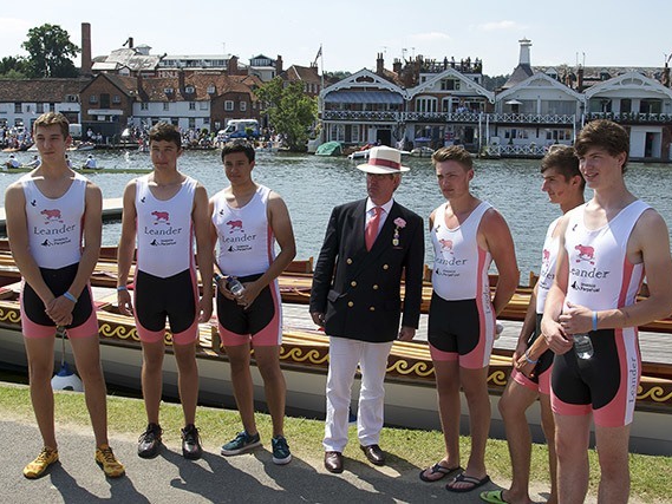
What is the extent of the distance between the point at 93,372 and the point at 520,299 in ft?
20.1

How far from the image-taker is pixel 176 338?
5.51 m

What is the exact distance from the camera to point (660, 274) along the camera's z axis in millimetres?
3694

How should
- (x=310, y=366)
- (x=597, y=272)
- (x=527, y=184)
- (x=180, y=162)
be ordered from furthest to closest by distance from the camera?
(x=180, y=162), (x=527, y=184), (x=310, y=366), (x=597, y=272)

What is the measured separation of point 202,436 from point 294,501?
1.25m

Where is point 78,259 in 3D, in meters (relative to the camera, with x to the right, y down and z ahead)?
(-1.67, 0.05, 5.23)

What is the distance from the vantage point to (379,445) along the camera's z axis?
18.9ft

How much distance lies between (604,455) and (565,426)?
0.74ft

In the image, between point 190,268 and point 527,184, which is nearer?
point 190,268

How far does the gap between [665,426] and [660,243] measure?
407 centimetres

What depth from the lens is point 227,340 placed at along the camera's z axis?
5574mm

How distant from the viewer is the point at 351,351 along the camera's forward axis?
18.0 feet

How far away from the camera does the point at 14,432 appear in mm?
5877

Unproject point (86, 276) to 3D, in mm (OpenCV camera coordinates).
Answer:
(-1598, 159, 5155)

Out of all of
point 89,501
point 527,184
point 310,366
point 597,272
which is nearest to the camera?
point 597,272

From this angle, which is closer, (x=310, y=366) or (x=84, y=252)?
(x=84, y=252)

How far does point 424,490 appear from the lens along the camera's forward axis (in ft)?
16.7

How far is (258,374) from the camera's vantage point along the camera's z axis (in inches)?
344

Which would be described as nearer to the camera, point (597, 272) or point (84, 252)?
point (597, 272)

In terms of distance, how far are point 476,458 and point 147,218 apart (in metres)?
2.69

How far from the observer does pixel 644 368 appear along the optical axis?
7.87m

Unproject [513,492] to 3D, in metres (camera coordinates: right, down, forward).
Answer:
(1.07, 1.46, 4.87)

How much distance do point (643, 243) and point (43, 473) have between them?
391 centimetres
